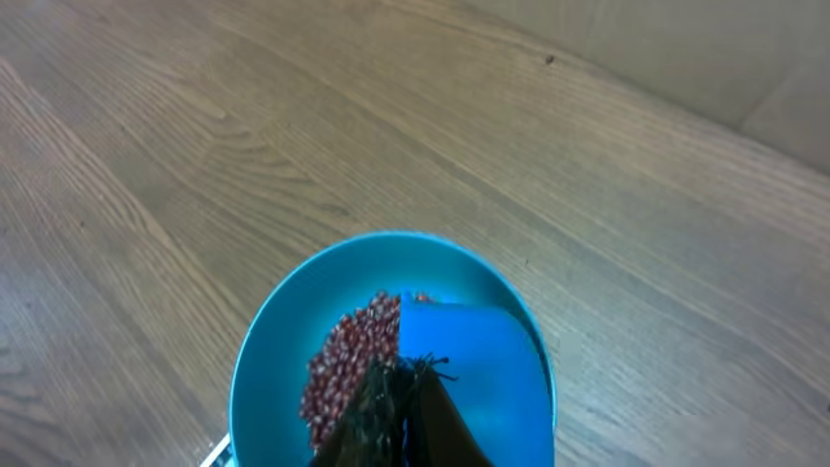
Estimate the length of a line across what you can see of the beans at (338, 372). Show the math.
True span ≈ 9.4 cm
Edge pixels: (302, 417), (399, 299)
Span in the image = √((399 − 302)² + (417 − 299)²) = 153 px
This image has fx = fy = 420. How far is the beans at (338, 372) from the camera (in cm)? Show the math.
Depth = focal length × true span ÷ span in the image = 420 × 9.4 ÷ 153 = 25.8 cm
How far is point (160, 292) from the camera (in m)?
0.37
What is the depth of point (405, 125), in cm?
39.6
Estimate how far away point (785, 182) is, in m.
0.32
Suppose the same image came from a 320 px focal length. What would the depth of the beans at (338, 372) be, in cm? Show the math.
Depth = focal length × true span ÷ span in the image = 320 × 9.4 ÷ 153 = 19.7 cm
